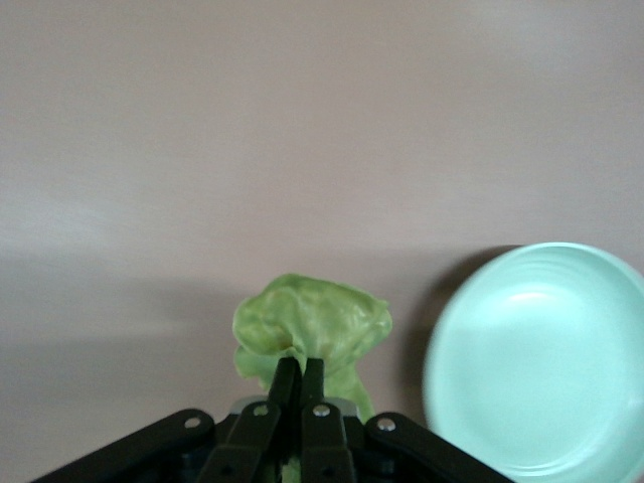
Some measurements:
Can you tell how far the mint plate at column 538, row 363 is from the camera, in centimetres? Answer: 30.0 centimetres
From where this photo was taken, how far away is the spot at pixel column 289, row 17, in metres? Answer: 0.283 metres
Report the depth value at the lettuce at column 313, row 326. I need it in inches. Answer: 5.8 inches
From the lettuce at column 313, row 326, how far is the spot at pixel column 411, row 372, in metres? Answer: 0.176 metres
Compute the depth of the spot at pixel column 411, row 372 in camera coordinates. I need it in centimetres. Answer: 29.4 centimetres
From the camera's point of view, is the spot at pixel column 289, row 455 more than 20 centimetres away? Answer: no
